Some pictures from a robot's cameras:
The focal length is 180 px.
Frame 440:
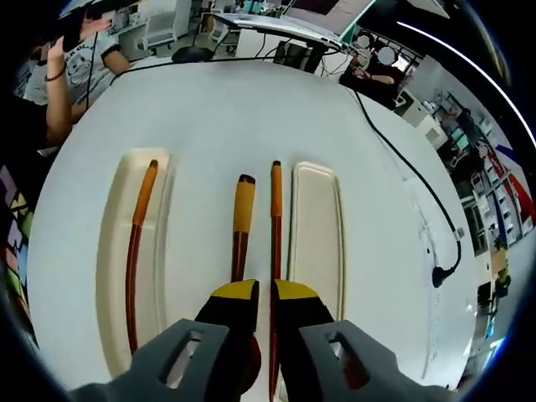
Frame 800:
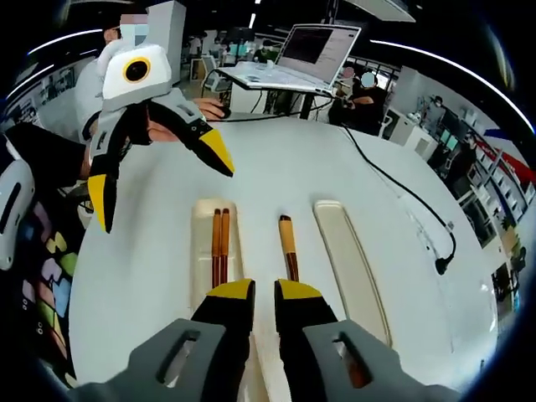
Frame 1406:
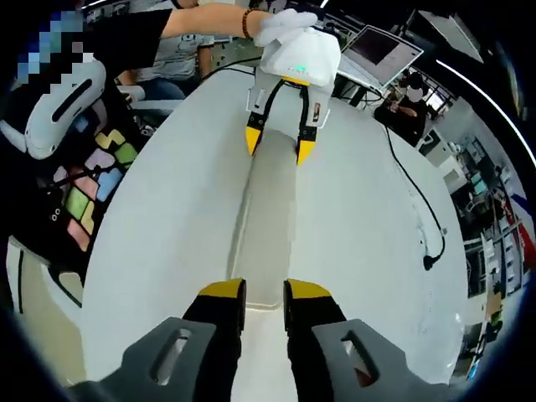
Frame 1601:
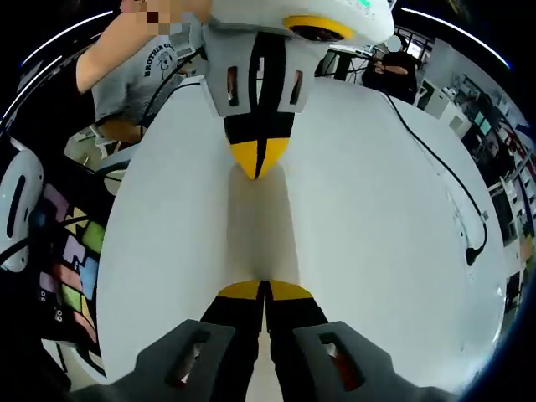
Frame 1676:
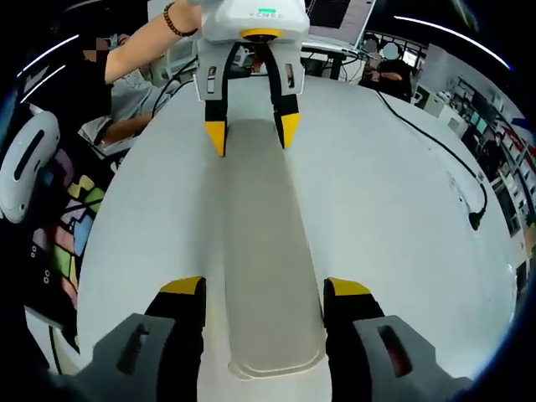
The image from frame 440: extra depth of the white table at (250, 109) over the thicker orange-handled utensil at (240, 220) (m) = 0.082
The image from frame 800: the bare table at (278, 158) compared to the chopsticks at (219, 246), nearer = chopsticks
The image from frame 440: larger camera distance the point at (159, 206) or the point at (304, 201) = point at (304, 201)
